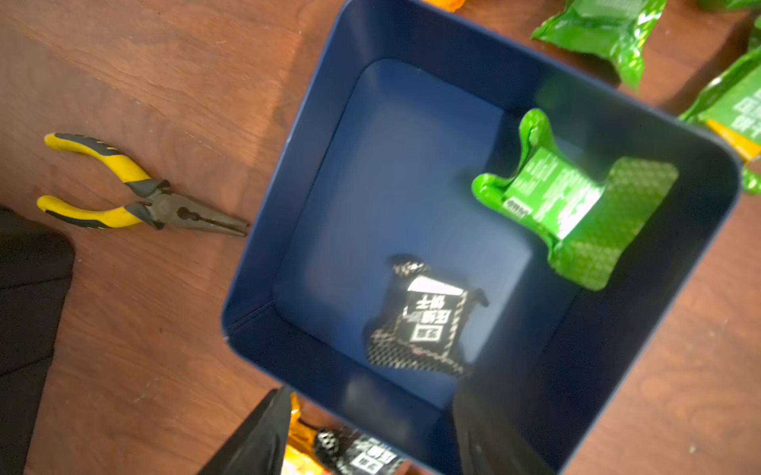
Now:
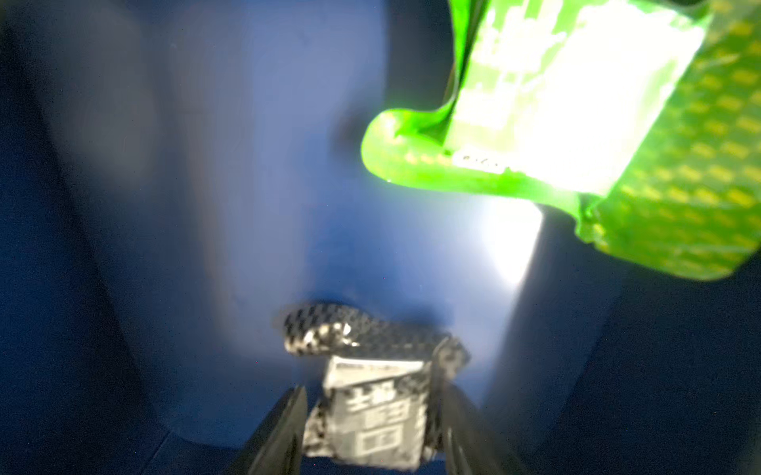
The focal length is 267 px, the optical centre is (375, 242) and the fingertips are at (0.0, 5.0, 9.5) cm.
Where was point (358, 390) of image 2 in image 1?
[425, 296]
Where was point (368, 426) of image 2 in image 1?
[423, 321]
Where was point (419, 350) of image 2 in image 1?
[462, 287]
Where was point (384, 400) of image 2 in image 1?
[437, 307]
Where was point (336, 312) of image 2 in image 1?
[421, 261]
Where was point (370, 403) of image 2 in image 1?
[429, 306]
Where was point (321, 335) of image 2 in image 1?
[412, 268]
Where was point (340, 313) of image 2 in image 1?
[423, 262]
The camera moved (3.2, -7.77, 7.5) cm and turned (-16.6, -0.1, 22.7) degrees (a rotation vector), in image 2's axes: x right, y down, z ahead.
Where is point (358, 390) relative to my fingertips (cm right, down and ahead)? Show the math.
Same point in image 1: (425, 296)
Lens distortion: small
Corrected for the turn = (425, 296) rotated by (16.6, 0.1, -22.7) degrees = (427, 196)
Shift in y = 196 - 390 = -194 px
Pixels from centre = 196 - 242 = -46 px
Depth = (focal length * move down - pixels from centre * move ahead) / shift = (267 * (-7.77) - (-46) * 7.5) / (-194) = (-2074.59 - (-345)) / (-194) = -1729.59 / (-194) = 8.9 cm
Right of the camera ~ -0.6 cm
Down from the camera ~ 4.6 cm
From the fingertips = (right, down, depth) - fingertips = (-0.6, 4.6, 8.9) - (0.0, 5.0, 9.5) = (-0.6, -0.4, -0.6) cm
Would the fingertips close on that exact spot? yes
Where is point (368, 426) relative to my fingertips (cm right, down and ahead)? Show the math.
Same point in image 1: (423, 321)
Lens distortion: small
Corrected for the turn = (423, 321) rotated by (16.6, 0.1, -22.7) degrees = (433, 220)
Shift in y = 220 - 426 = -206 px
Pixels from centre = 220 - 242 = -22 px
Depth = (focal length * move down - pixels from centre * move ahead) / shift = (267 * (-7.77) - (-22) * 7.5) / (-206) = (-2074.59 - (-165)) / (-206) = -1909.59 / (-206) = 9.3 cm
Right of the camera ~ -0.3 cm
Down from the camera ~ 6.1 cm
From the fingertips = (right, down, depth) - fingertips = (-0.3, 6.1, 9.3) - (0.0, 5.0, 9.5) = (-0.3, 1.1, -0.2) cm
Would the fingertips close on that exact spot? yes
